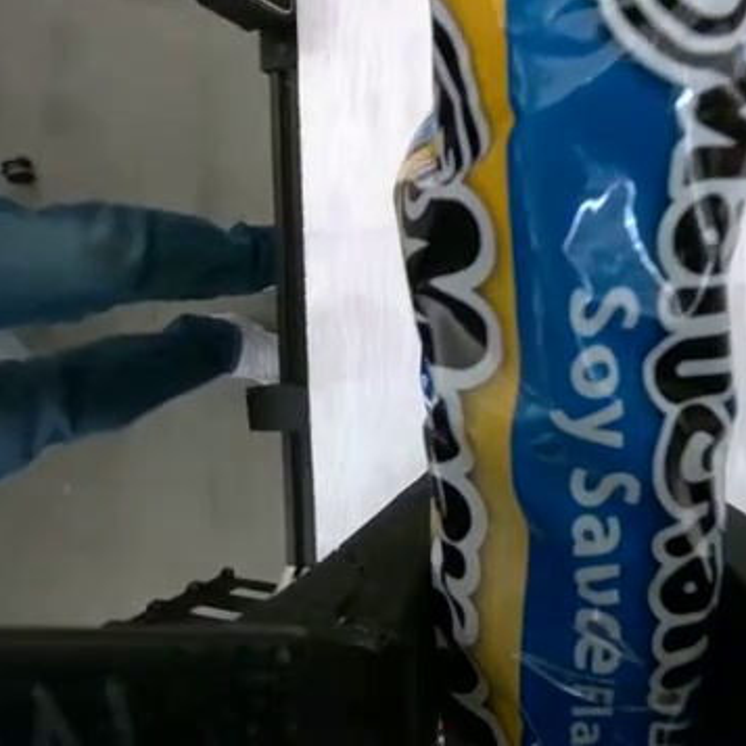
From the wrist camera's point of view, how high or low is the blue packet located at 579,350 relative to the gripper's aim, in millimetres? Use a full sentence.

In the wrist camera image, the vertical offset of the blue packet located at 579,350 from the gripper's pointing line is 37 mm up.

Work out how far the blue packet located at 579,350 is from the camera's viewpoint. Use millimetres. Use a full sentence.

The camera sees the blue packet located at 579,350 at a depth of 59 mm.

